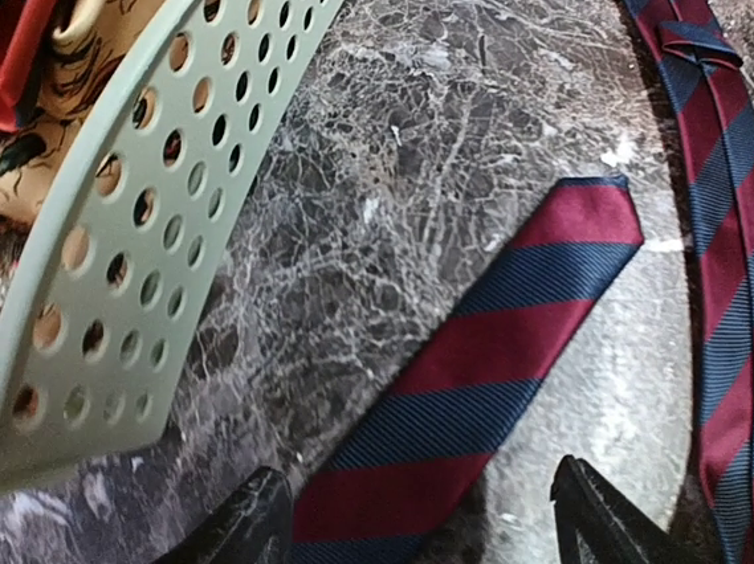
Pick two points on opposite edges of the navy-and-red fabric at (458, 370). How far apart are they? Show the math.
Actual span ~ 3.4 cm
Edges: (427, 344), (516, 419)
Span in the image = sqrt((516 - 427)**2 + (419 - 344)**2) = 116 px
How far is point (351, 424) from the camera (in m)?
0.124
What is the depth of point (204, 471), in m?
0.117
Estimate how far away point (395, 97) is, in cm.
15.9
